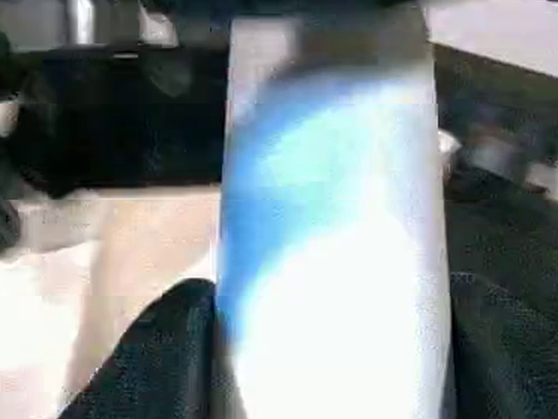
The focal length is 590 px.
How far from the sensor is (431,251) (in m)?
0.089

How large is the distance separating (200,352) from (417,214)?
0.127ft

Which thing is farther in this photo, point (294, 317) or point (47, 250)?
point (47, 250)

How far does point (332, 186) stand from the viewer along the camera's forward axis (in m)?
0.090

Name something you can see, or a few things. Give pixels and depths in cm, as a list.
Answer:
- leg (327,337): 8.3 cm

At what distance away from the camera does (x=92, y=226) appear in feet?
1.306

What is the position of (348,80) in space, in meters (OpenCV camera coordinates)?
(0.011, -0.020, 0.095)

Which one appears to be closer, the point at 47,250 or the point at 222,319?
the point at 222,319

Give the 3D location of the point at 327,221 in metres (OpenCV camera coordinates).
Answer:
(0.007, 0.002, 0.088)

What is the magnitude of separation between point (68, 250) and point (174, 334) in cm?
30.9

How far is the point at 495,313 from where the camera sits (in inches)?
3.40

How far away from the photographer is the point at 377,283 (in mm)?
85

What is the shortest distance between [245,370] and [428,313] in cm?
2.8

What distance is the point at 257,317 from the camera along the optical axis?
88 mm

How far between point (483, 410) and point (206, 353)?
4.1cm

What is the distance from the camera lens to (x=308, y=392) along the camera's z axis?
8.1 cm

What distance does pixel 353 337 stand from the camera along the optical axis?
8.3cm
